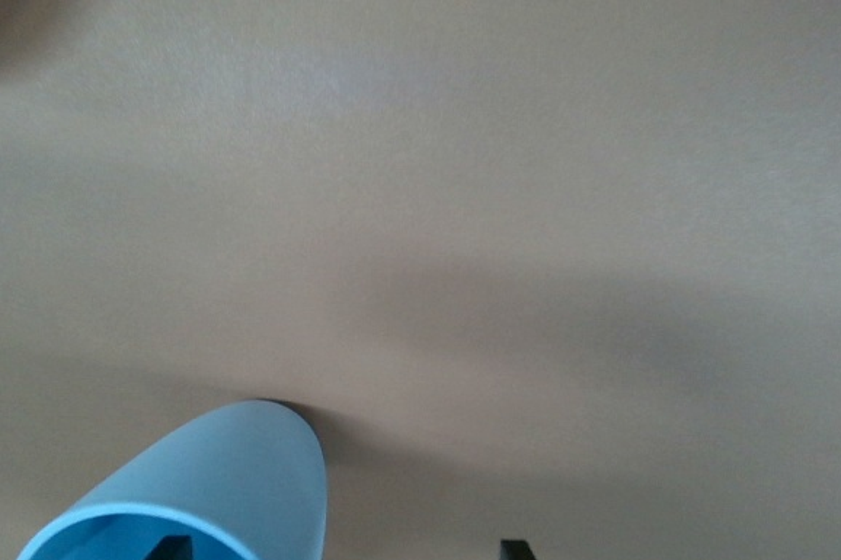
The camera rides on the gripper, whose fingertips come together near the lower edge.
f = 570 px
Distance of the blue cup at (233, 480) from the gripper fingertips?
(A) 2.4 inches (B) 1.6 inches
B
